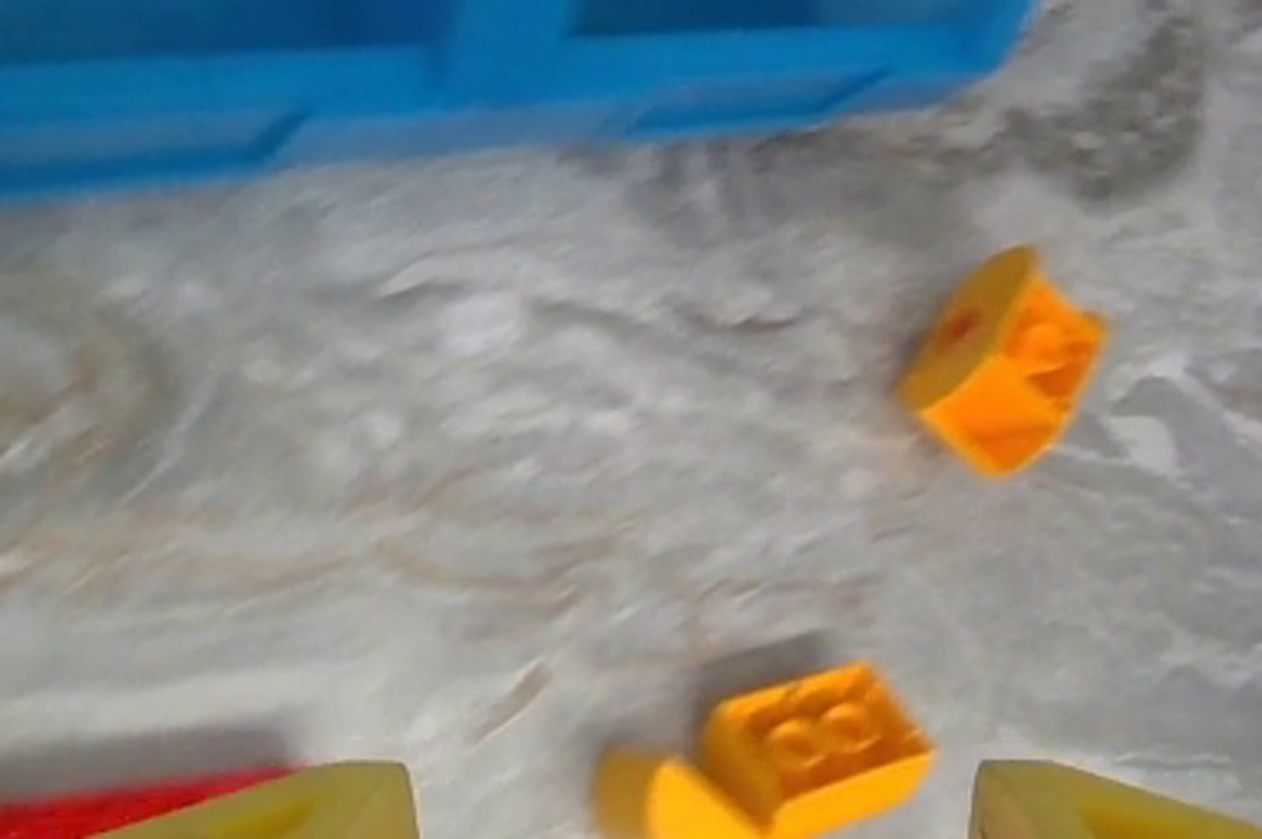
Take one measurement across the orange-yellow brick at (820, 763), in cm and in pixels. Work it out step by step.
True span ~ 3.6 cm
Edges: (789, 680), (842, 822)
Span in pixels = sqrt((842 - 789)**2 + (822 - 680)**2) = 152 px
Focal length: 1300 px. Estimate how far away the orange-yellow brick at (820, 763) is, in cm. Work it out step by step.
Depth = focal length * true span / span in pixels = 1300 * 3.6 / 152 = 30.8 cm
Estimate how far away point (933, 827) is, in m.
0.358
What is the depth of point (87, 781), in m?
0.261
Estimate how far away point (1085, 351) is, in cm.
37.0
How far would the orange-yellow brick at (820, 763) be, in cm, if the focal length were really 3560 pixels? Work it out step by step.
Depth = focal length * true span / span in pixels = 3560 * 3.6 / 152 = 84.3 cm
